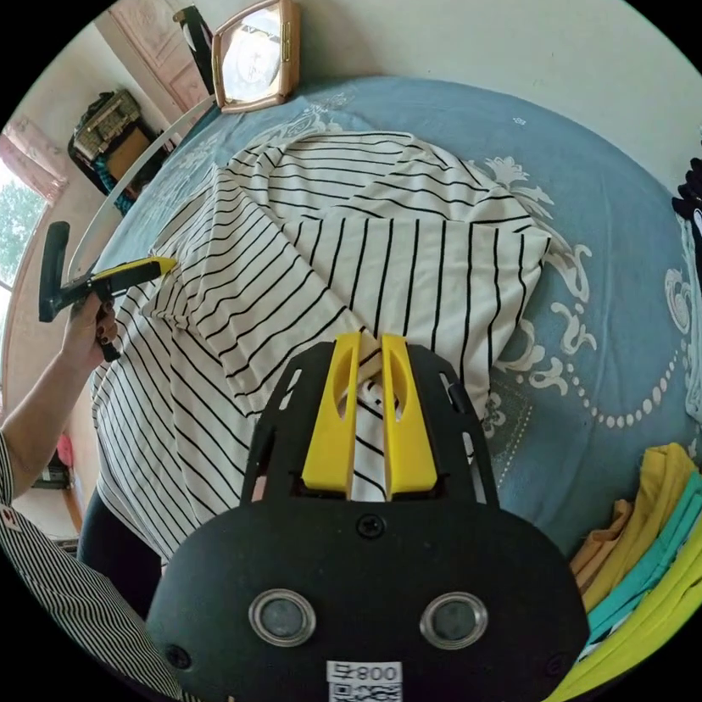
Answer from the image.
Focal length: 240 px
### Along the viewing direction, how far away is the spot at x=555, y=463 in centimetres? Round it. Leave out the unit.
16

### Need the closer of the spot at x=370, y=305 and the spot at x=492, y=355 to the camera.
spot at x=492, y=355

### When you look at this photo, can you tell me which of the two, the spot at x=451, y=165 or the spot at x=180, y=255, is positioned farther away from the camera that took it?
spot at x=180, y=255

